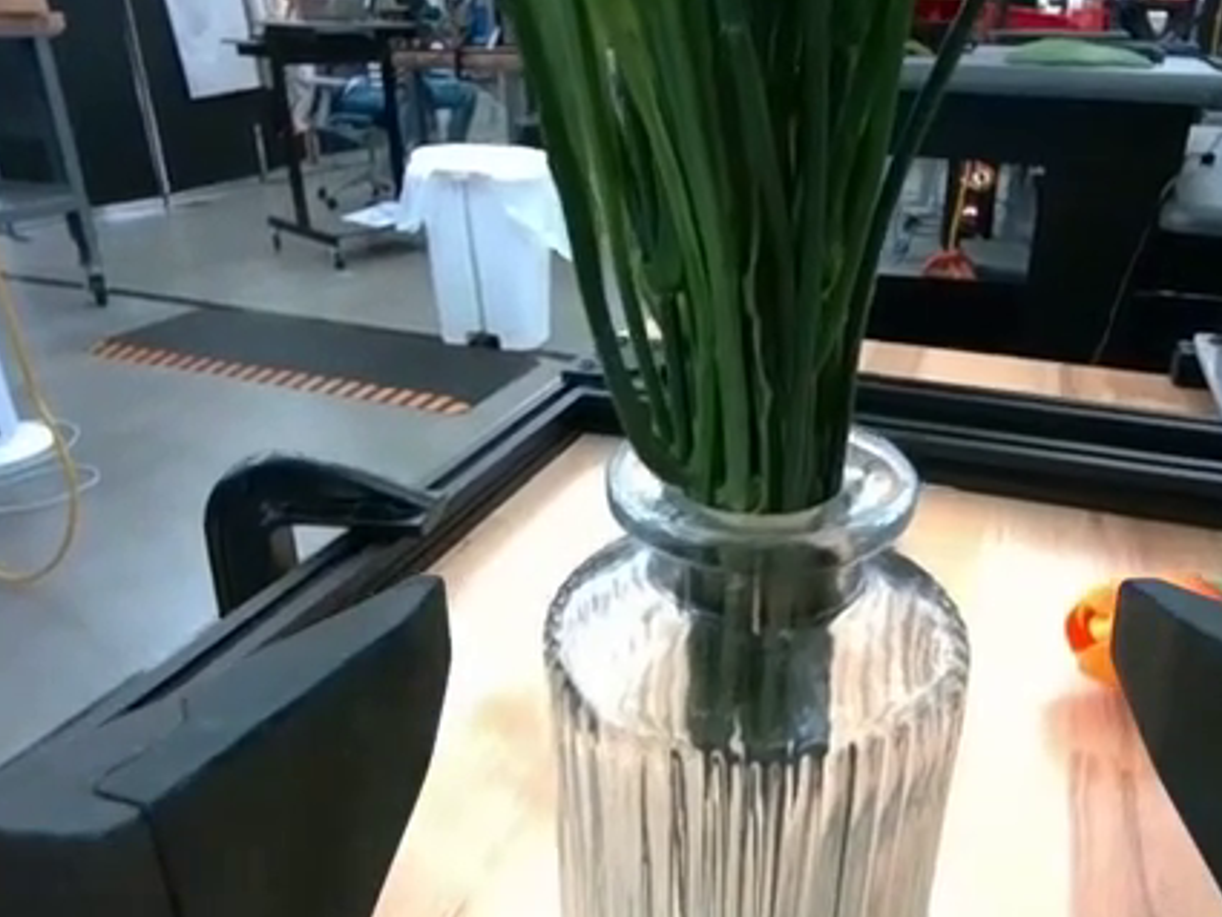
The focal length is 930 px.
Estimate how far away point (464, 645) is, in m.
0.289
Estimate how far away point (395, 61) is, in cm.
377.4
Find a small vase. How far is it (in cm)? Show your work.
Position in the image: (757, 645)
Edges: (553, 698), (964, 698)
Apparent size = 964 - 553 = 411 px
True size ≈ 4.6 cm
Distance from the camera = focal length * true size / apparent size = 930 * 4.6 / 411 = 10.4 cm
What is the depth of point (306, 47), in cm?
359.3
